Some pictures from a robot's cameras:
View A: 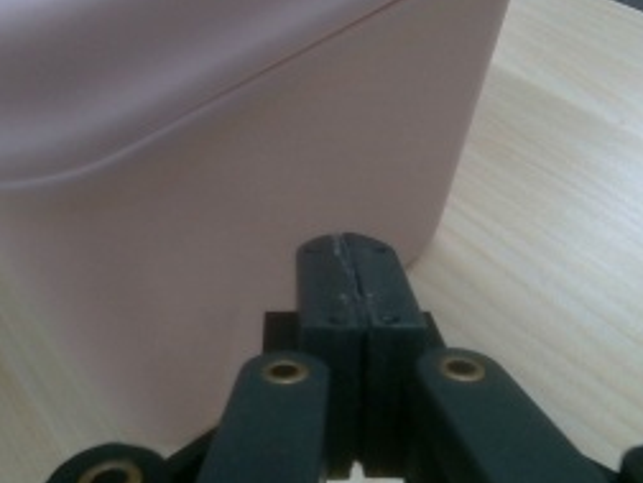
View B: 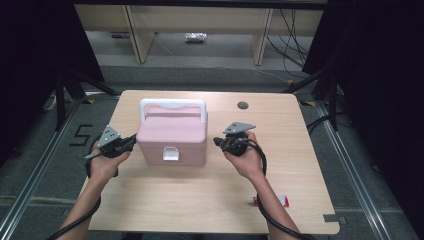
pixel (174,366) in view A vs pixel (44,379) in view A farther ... pixel (44,379) in view A
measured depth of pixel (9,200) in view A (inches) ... 3.0
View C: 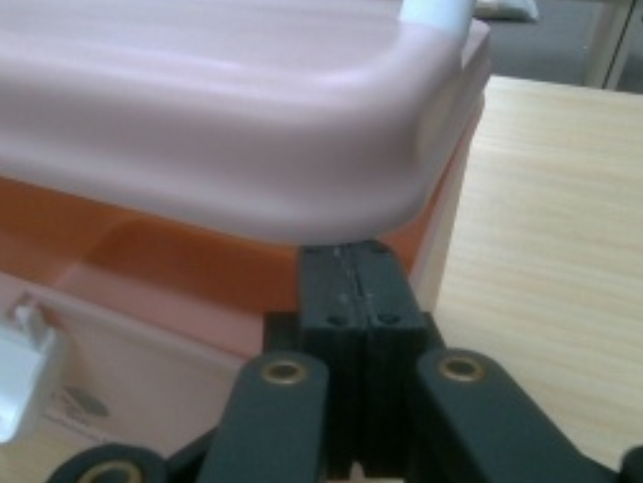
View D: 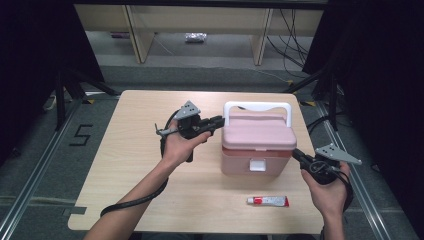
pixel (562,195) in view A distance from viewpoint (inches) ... 10.2
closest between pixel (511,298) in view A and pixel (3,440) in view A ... pixel (3,440) in view A
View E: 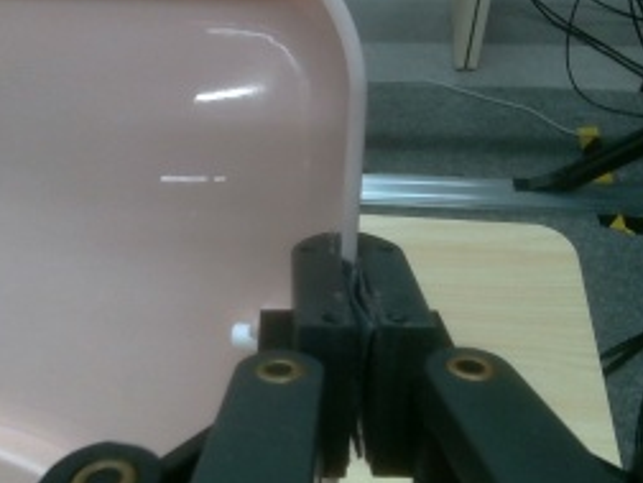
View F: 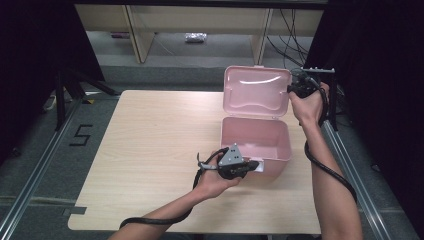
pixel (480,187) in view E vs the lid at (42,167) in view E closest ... lid at (42,167) in view E
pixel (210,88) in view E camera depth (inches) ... 6.4
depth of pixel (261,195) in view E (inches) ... 6.5
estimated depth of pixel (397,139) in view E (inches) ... 52.7
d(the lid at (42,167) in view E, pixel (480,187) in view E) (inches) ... 44.8
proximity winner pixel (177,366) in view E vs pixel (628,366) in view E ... pixel (177,366) in view E
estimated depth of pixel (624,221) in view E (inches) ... 45.4
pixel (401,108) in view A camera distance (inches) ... 5.7
